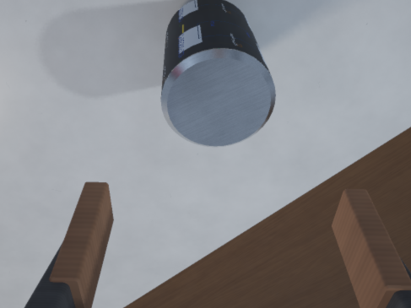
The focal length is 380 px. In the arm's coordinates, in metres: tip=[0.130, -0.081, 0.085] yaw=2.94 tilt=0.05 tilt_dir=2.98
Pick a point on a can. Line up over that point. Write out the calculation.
Can: pixel (214, 75)
Spot straight below the gripper: (204, 53)
Error right in the image: about 0.006 m
Error up in the image: about -0.013 m
Image right, in the arm's axes = (cos(yaw), sin(yaw)) = (cos(2.94), sin(2.94)) = (-0.980, 0.200)
Image up, in the arm's axes = (-sin(yaw), cos(yaw)) = (-0.200, -0.980)
Move = error right * image right + error up * image up = 0.006 * (-0.980, 0.200) + (-0.013) * (-0.200, -0.980) = (-0.003, 0.014) m
New position = tip + move = (0.130, -0.081) + (-0.003, 0.014) = (0.127, -0.067) m
Distance to move = sqrt((-0.003)^2 + 0.014^2) = 0.014 m
Lined up before the move (within 0.02 m)? 0.014 < 0.02, so yes
